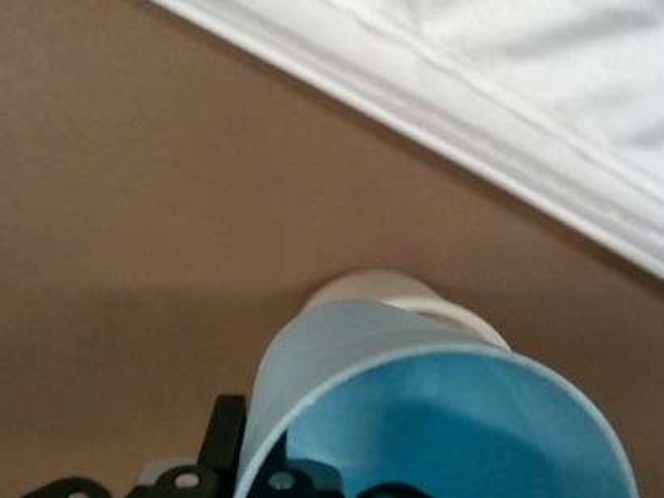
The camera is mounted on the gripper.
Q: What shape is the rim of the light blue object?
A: Round
Q: Report the depth value at the spot at pixel x=52, y=357. Use a full sentence.
A: The spot at pixel x=52, y=357 has a depth from the camera of 31.8 cm.
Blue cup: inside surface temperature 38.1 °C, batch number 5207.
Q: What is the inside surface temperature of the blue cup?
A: The inside surface temperature of the blue cup is 38.1 °C.
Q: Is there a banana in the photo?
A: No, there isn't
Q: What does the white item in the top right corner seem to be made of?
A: It seems to be made of fabric.
Q: In this photo, does the spot at pixel x=659, y=2 lie less than 20 cm from the point the shot was taken from? (Y/N)
A: N
Q: In this picture, how far from the camera is the blue cup @ x=441, y=466? Use a full sentence.
A: The blue cup @ x=441, y=466 lies at roughly 19.7 cm from the camera.
